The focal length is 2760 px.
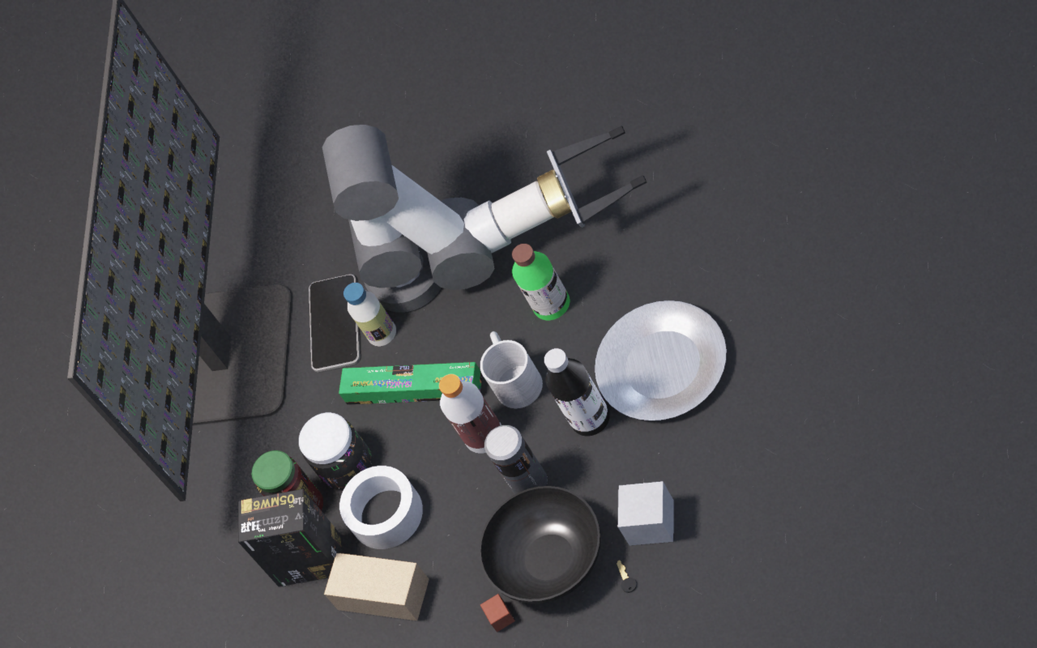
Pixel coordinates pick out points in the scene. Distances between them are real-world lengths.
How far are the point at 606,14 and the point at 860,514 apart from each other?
953mm

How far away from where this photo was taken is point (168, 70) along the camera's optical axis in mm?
3979

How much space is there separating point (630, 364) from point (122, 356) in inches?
28.22

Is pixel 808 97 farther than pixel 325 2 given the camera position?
No

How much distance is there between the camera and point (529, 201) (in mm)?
3943

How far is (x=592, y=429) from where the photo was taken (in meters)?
3.851

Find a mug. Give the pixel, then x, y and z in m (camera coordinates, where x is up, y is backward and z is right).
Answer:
(510, 373), at (-0.070, -3.949, -0.011)

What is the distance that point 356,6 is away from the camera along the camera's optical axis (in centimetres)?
436.5

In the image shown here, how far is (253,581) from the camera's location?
153.94 inches

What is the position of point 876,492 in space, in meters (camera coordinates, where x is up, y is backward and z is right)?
(-0.225, -3.696, 0.480)

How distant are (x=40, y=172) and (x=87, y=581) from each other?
2.434ft

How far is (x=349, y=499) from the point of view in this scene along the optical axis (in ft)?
12.707

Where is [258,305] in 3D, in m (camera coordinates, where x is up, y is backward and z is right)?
(0.027, -4.127, -0.388)

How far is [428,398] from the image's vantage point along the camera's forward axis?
12.998 ft

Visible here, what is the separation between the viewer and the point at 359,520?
3.894 meters

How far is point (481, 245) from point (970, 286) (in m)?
0.693

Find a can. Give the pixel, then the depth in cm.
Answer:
(514,459), 374.3 cm

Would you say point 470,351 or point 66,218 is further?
point 66,218
